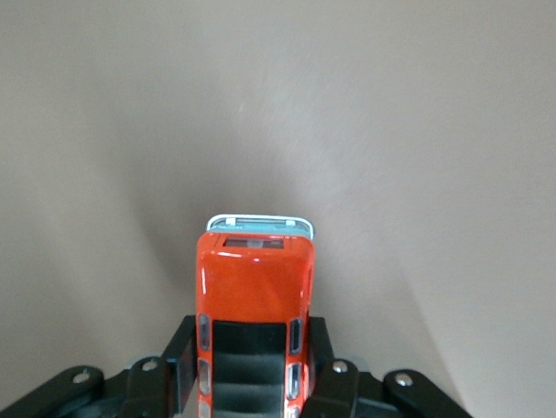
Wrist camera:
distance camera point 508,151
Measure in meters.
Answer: ~0.245 m
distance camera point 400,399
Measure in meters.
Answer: ~0.099 m
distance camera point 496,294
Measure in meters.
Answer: ~0.253 m
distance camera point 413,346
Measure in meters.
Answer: ~0.256 m
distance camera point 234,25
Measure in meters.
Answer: ~0.237 m
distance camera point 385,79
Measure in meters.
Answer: ~0.241 m
